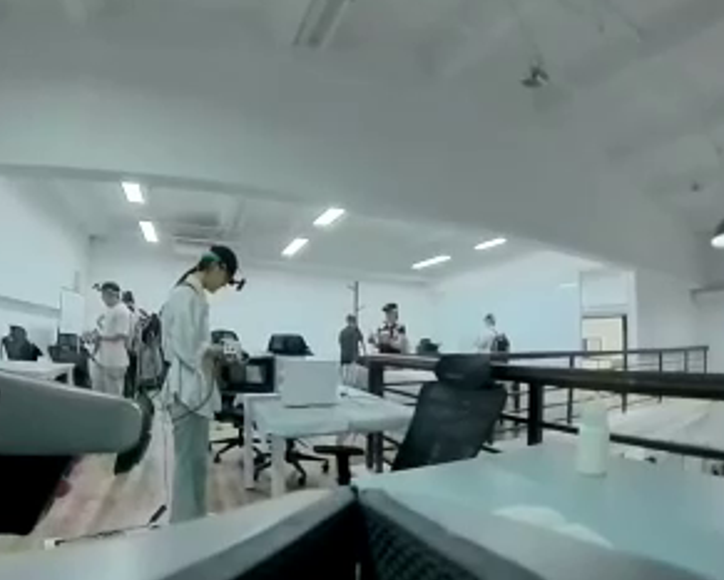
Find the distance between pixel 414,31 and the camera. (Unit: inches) 107.9 in.
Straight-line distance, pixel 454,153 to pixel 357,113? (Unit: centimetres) 97.7 cm.
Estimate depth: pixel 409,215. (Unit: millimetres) 3077 mm.
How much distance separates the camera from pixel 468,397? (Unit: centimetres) 155.9 cm.
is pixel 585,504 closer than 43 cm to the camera No.
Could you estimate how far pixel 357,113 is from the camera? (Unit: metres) 2.873 m.
